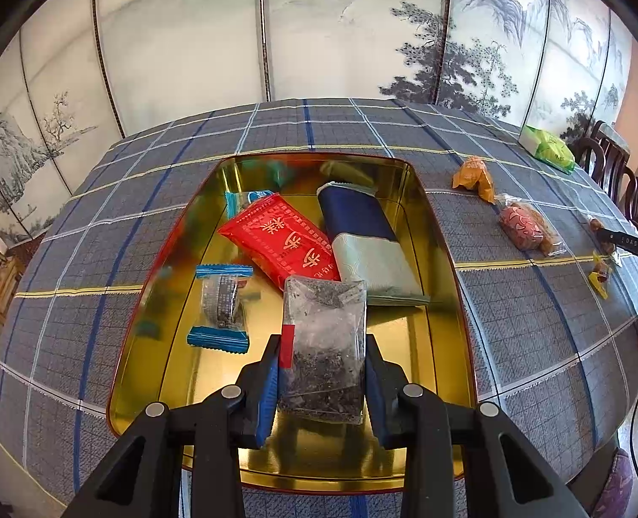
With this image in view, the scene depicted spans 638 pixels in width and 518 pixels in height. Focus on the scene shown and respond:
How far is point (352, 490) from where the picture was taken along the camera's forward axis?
6.9cm

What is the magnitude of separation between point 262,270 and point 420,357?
13.2 cm

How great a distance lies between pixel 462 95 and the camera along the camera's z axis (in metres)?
0.635

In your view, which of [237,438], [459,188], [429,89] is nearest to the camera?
[237,438]

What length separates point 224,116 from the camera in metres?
0.469

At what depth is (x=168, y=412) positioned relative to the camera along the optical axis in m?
0.060

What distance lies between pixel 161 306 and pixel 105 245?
17.2 centimetres

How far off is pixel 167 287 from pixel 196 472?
0.450ft

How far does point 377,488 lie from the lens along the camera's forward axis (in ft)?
0.231

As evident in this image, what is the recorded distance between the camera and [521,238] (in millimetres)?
208

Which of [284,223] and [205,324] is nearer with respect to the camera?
[205,324]

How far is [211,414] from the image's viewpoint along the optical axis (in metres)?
0.061

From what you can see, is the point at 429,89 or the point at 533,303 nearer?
the point at 533,303

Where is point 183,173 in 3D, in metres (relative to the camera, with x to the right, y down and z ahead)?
(-0.185, -0.119, 0.309)

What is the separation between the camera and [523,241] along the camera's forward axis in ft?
0.681

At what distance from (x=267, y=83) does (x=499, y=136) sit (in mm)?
608

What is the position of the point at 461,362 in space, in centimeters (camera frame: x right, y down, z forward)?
(7.1, 5.0, 10.8)

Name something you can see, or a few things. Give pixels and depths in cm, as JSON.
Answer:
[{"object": "blue-ended candy", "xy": [221, 304], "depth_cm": 15.3}, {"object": "gold tin tray", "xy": [434, 251], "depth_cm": 16.4}, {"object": "red packet", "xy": [281, 242], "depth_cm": 18.7}]
